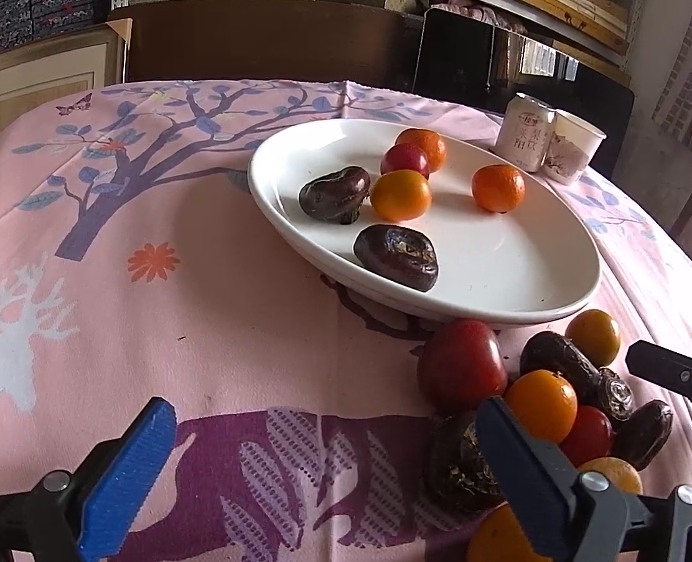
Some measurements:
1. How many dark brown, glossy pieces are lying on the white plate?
There are two dark brown pieces on the plate.
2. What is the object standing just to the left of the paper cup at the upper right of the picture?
A drink can
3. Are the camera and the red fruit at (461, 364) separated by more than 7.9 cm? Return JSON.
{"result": true}
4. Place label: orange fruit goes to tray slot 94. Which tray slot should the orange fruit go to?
Slot 94
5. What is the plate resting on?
It is resting on a table covered with a pink patterned tablecloth.
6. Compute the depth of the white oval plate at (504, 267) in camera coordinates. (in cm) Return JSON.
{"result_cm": 24.6}
